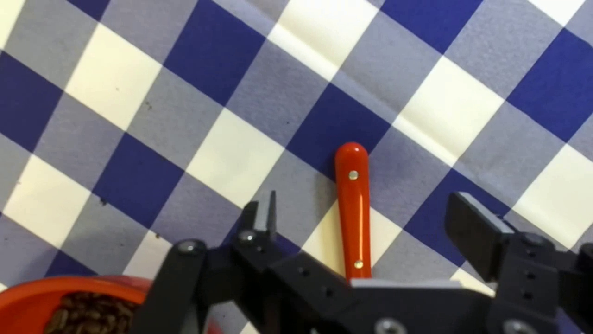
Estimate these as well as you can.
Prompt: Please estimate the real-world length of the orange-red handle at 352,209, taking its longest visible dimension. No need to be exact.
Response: 8 centimeters

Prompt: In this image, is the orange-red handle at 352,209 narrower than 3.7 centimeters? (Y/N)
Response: Y

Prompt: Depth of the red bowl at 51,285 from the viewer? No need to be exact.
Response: 15 centimeters

